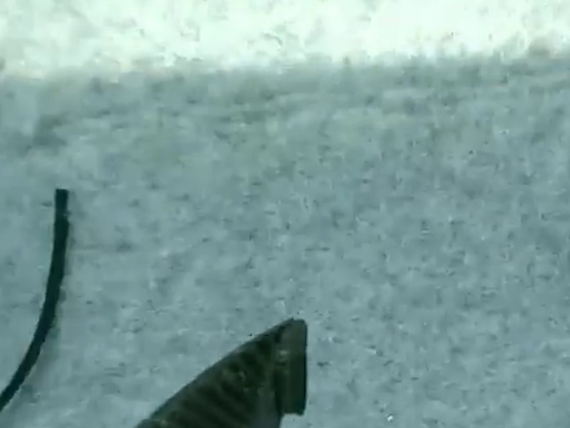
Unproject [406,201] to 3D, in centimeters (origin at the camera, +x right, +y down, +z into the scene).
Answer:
(4.5, -0.5, 21.2)

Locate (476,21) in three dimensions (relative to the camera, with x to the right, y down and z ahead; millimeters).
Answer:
(69, -70, 207)

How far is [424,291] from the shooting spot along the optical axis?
0.215m

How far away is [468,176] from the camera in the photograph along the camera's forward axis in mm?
211

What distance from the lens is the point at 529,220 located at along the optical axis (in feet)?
0.693

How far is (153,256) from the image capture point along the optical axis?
217 mm

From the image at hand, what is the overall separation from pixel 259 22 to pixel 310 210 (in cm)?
6.8

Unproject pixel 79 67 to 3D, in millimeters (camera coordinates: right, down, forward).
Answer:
(-70, -50, 213)

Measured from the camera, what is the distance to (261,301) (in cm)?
21.7

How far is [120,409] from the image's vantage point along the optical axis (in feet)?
0.727

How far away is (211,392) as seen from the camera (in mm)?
102

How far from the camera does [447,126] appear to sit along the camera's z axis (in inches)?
8.27

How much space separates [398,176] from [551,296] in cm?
7.5

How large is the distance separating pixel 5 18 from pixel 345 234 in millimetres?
138

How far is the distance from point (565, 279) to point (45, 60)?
204 millimetres

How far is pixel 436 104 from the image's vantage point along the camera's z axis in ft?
0.688

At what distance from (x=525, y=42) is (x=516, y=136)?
3.4 centimetres

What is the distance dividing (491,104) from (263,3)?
89 mm
